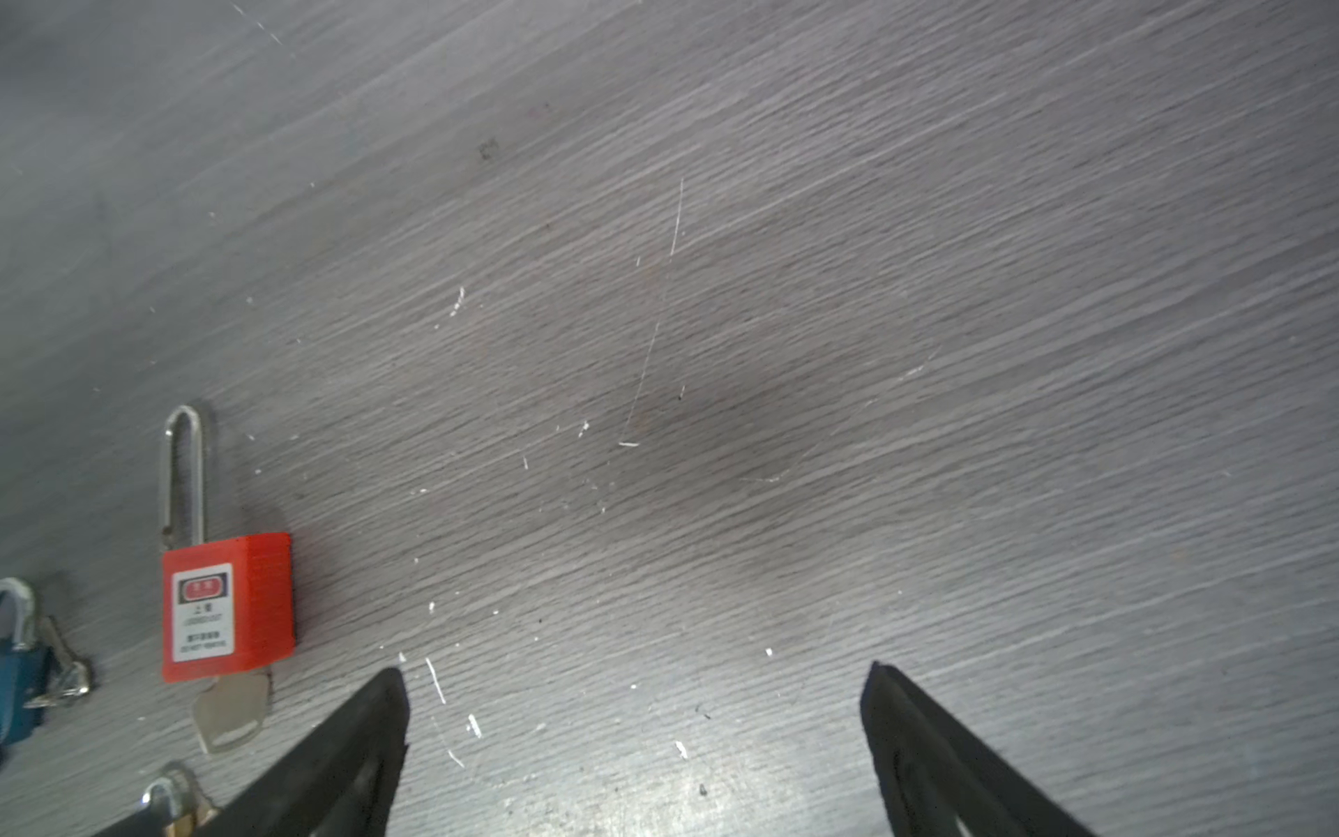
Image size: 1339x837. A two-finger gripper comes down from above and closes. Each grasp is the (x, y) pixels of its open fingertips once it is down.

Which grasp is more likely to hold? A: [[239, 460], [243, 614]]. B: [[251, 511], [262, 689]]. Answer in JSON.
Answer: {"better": "B", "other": "finger_hits_object"}

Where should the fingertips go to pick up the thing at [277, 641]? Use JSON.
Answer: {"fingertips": [[239, 522], [242, 680]]}

